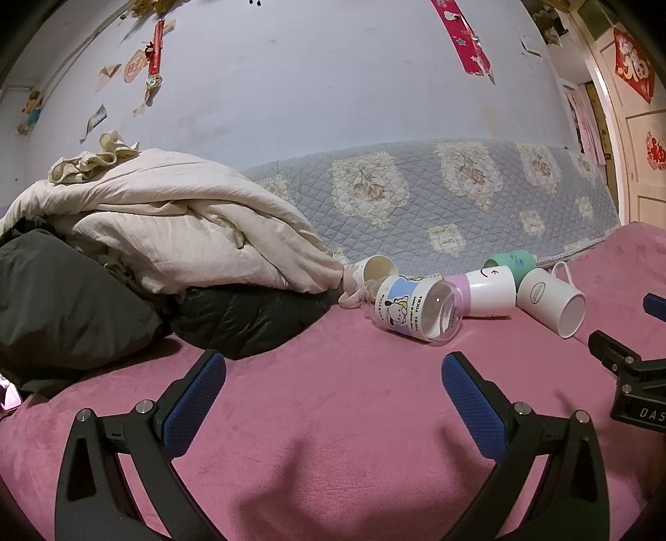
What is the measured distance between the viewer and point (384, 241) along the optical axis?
597 millimetres

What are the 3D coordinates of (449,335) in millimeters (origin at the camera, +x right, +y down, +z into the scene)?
(150, 73, 296)

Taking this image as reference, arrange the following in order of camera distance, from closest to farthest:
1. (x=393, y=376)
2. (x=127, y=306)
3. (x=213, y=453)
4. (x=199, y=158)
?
(x=213, y=453) → (x=393, y=376) → (x=127, y=306) → (x=199, y=158)

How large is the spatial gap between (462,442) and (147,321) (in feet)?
1.250

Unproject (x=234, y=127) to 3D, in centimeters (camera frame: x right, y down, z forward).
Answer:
(-30.3, -47.2, 66.1)

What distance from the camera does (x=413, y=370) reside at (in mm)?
246

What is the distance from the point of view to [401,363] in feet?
0.860

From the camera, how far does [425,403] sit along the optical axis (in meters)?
0.194

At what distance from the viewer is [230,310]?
32.2 cm

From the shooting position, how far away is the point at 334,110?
636mm

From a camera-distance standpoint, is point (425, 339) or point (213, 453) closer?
point (213, 453)

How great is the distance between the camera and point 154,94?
61.7 centimetres

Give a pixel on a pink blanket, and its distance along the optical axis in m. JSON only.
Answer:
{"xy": [333, 416], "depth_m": 0.195}

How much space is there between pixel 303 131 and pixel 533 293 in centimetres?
69.5

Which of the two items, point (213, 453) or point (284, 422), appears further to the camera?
point (284, 422)

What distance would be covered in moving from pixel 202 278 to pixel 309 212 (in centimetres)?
37.5

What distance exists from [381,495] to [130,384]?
0.984ft

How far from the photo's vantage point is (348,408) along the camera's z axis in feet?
0.668
